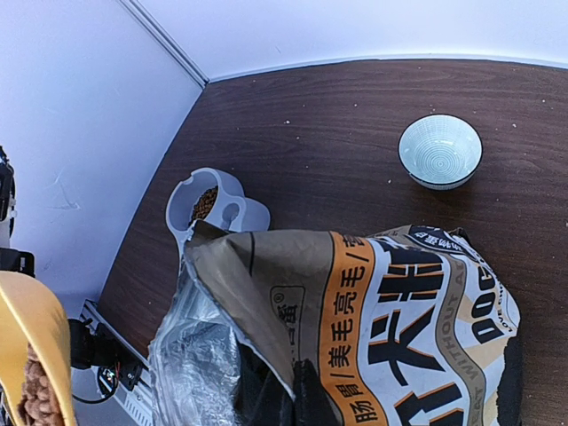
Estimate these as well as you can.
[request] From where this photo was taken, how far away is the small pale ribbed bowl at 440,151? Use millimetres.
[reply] 372 millimetres
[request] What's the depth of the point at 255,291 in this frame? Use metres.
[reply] 0.100 metres
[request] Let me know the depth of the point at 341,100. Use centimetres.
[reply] 53.9 centimetres
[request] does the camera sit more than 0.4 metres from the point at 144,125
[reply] yes
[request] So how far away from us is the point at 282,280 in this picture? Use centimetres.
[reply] 11.8 centimetres
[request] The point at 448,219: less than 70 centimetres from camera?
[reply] yes
